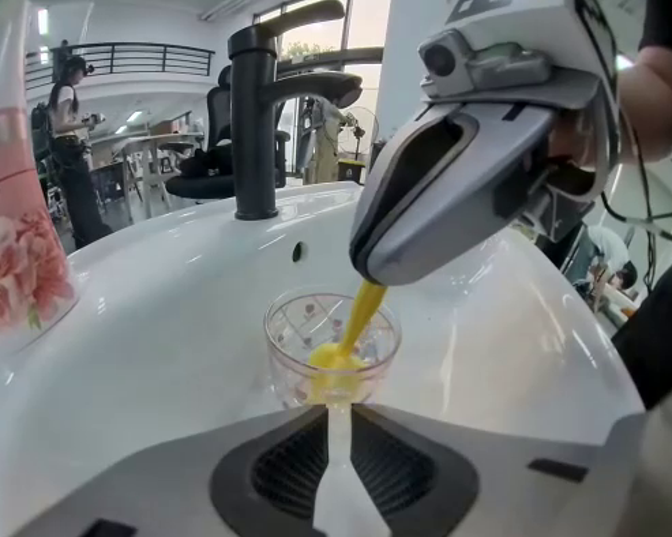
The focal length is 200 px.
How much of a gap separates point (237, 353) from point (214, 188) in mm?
943

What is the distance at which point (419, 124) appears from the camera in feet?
0.355

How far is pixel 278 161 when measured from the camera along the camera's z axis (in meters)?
1.057

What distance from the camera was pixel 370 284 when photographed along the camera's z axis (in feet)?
0.326

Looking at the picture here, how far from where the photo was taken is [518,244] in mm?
283

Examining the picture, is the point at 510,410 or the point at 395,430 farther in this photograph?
the point at 510,410

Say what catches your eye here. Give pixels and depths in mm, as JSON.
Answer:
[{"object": "brush", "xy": [359, 326], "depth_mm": 110}]

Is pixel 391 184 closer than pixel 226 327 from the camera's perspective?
Yes

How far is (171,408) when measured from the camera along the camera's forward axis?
0.088 metres

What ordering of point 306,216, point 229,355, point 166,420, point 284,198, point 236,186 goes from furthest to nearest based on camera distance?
1. point 284,198
2. point 306,216
3. point 236,186
4. point 229,355
5. point 166,420

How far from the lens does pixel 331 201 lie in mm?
313

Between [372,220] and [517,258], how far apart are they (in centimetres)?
29.5

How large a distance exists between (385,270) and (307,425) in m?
0.078

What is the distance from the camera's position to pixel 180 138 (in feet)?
4.134

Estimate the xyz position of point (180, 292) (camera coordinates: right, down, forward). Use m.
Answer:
(-0.094, 0.012, 0.106)

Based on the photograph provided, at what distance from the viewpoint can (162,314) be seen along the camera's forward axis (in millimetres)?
94

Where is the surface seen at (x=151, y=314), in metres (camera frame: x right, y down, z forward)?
(-0.102, 0.022, 0.088)
